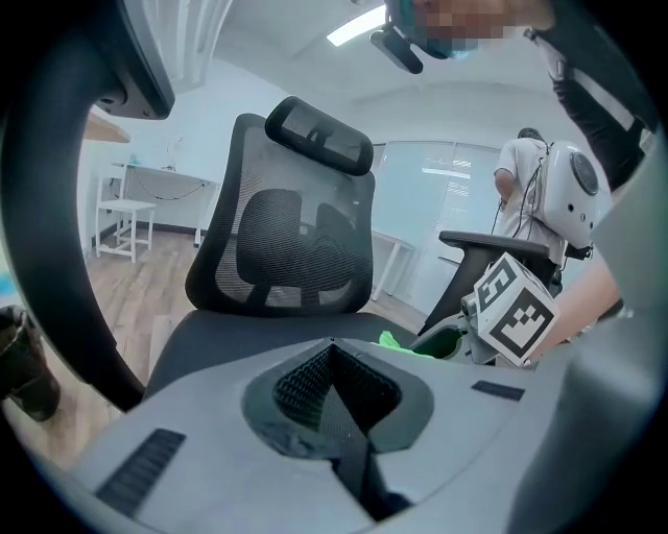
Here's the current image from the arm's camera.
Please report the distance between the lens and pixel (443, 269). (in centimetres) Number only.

171.9

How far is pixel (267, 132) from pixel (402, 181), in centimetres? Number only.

233.8

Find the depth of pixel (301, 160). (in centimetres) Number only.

41.4

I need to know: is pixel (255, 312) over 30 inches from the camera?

No.

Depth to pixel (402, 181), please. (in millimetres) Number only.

2104

